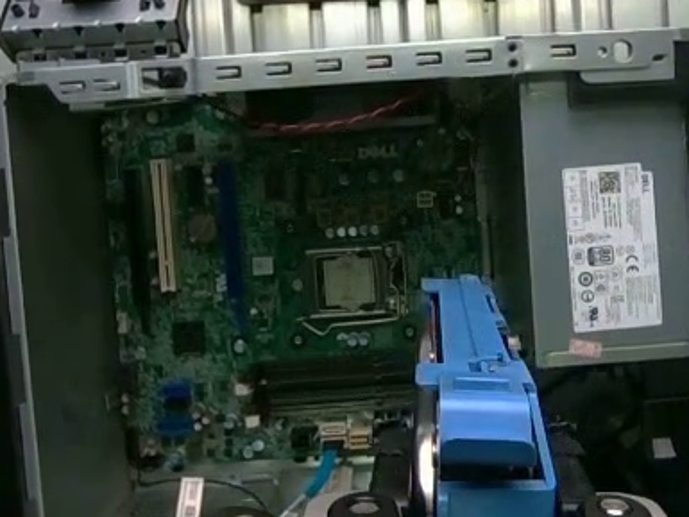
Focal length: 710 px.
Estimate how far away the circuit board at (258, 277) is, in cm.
46.9
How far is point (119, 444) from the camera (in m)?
0.459
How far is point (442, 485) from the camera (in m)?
0.124
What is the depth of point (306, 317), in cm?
46.7
